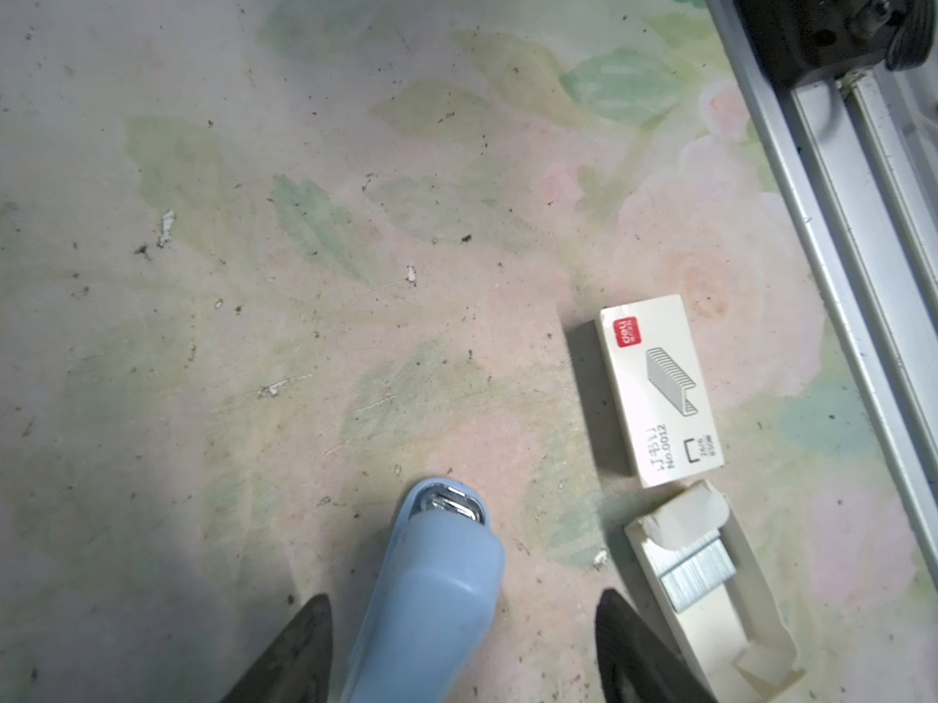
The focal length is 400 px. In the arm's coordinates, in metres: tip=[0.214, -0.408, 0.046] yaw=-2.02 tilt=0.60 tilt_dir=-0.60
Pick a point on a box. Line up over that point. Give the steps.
Box: pixel (645, 331)
Spot straight below the gripper: (457, 611)
Error right in the image: about 0.065 m
Error up in the image: about 0.069 m
Image right, in the arm's axes = (cos(yaw), sin(yaw)) = (cos(-2.02), sin(-2.02)) = (-0.434, -0.901)
Image up, in the arm's axes = (-sin(yaw), cos(yaw)) = (0.901, -0.434)
Move = error right * image right + error up * image up = 0.065 * (-0.434, -0.901) + 0.069 * (0.901, -0.434) = (0.034, -0.089) m
Target = tip + move = (0.214, -0.408) + (0.034, -0.089) = (0.248, -0.497) m
Distance to move = sqrt(0.034^2 + (-0.089)^2) = 0.095 m
Lined up before moving (within 0.02 m)? 0.095 >= 0.02, so no
